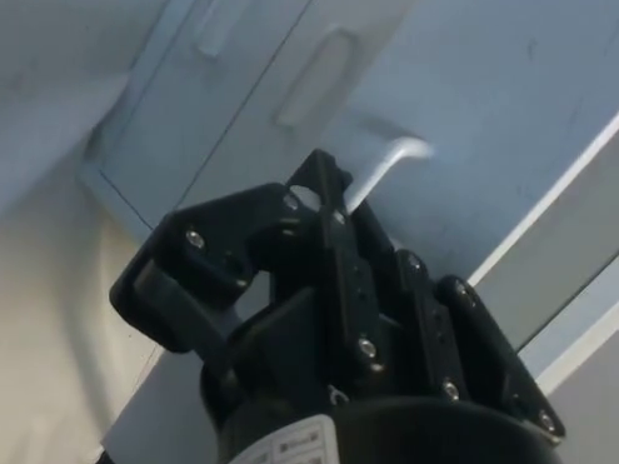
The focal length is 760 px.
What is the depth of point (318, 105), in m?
0.464
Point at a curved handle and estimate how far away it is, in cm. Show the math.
Location: (228, 6)
Edge pixels: (209, 7), (236, 23)
Apparent span = sqrt((236 - 209)^2 + (23 - 7)^2) = 31 px
Actual span ≈ 2.1 cm
Distance = focal length * actual span / apparent span = 760 * 2.1 / 31 = 51.5 cm
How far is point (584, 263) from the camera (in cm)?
37.9
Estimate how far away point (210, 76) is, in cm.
51.0
